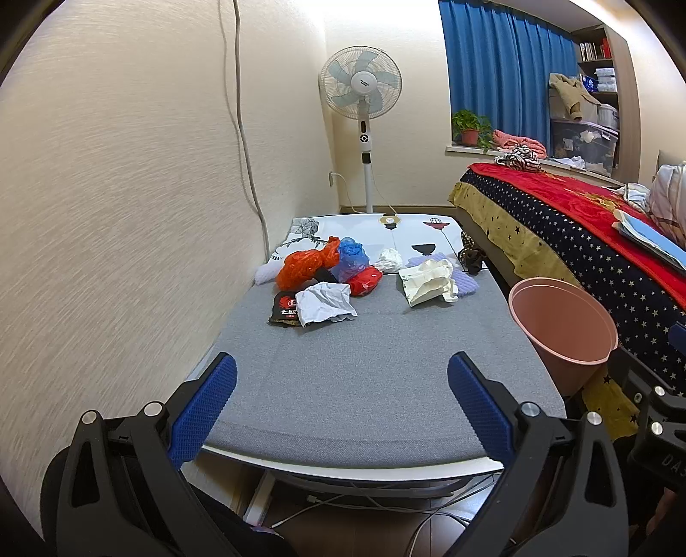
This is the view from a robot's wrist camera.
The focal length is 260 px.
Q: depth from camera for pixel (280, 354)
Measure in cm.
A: Maybe 34 centimetres.
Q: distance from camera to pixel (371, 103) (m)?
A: 1.18 metres or so.
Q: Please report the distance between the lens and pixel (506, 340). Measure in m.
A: Around 0.32 metres.
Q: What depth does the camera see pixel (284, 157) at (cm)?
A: Approximately 68 centimetres.
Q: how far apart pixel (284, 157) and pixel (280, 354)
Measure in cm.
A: roughly 57 centimetres
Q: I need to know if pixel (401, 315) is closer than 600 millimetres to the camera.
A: Yes
